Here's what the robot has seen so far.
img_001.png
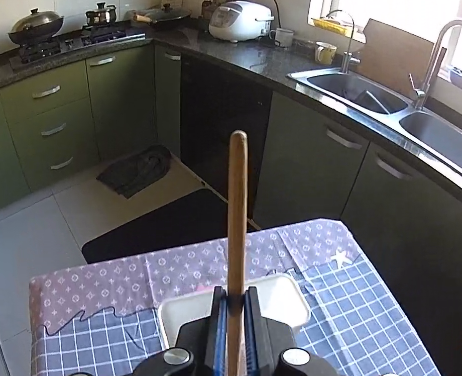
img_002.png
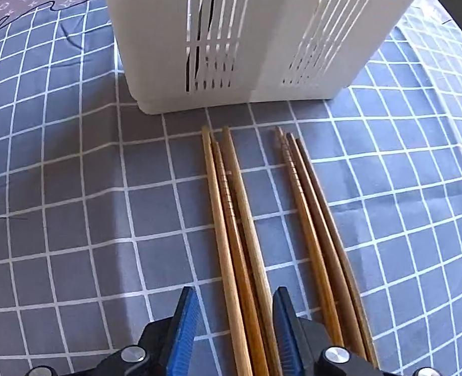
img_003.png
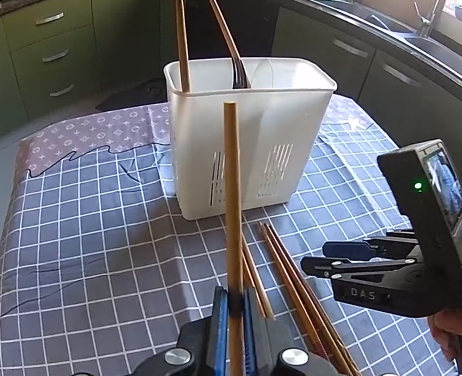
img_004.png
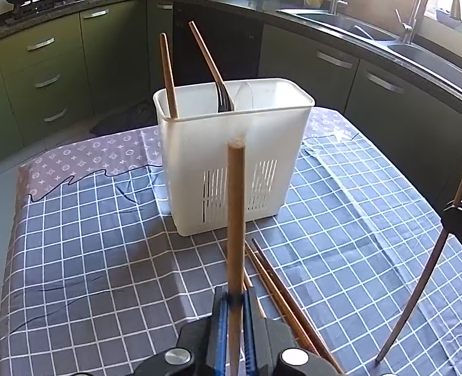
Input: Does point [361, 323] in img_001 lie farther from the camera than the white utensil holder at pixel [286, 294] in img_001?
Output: yes
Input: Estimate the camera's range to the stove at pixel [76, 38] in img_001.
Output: 151.2 cm
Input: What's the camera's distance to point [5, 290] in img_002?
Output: 13.3 cm
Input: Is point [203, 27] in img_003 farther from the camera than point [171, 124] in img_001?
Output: no
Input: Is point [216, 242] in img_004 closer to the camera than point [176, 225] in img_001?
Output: yes
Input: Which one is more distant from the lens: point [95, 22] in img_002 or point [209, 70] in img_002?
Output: point [95, 22] in img_002
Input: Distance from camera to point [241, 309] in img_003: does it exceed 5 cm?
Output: yes
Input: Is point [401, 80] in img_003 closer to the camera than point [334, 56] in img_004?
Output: yes
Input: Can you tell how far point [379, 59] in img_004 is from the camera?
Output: 77.7 cm
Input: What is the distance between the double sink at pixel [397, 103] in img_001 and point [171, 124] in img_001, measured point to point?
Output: 122.8 cm
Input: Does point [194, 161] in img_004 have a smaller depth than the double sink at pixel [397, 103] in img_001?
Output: yes
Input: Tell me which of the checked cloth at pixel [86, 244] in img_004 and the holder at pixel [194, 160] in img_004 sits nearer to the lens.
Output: the holder
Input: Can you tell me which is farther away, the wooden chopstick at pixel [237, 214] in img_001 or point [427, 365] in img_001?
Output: point [427, 365] in img_001
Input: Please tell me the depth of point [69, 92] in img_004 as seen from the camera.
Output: 153.6 cm
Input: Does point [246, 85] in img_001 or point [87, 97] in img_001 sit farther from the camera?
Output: point [87, 97] in img_001
